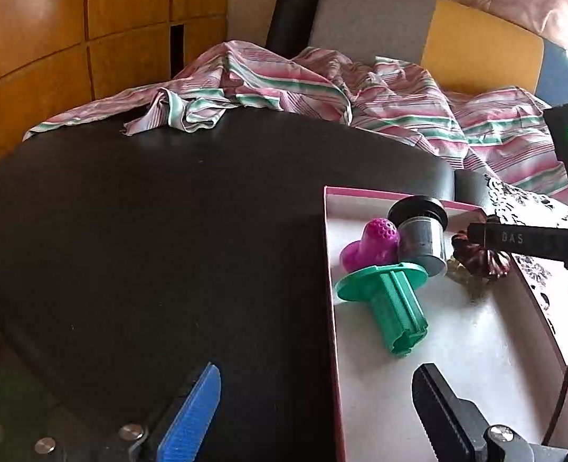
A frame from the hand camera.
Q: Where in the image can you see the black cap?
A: (416, 207)
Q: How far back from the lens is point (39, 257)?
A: Roughly 0.29 m
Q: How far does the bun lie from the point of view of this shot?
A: Not visible
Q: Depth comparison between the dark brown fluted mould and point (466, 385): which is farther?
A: The dark brown fluted mould
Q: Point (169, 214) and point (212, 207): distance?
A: Roughly 0.05 m
